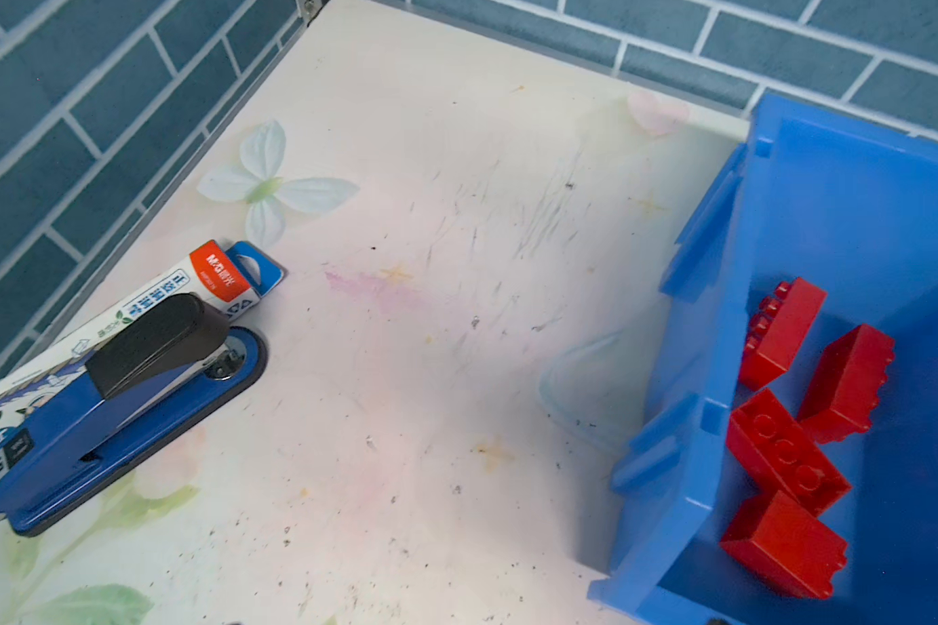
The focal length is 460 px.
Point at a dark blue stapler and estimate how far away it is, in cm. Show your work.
Location: (168, 370)
Edges: (81, 375), (142, 461)
Apparent span = sqrt((142 - 81)**2 + (461 - 375)**2) = 105 px
Real span ~ 5.6 cm
Depth = focal length * real span / apparent span = 460 * 5.6 / 105 = 24.5 cm
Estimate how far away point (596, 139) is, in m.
0.37
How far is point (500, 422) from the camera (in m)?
0.28
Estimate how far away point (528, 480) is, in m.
0.27
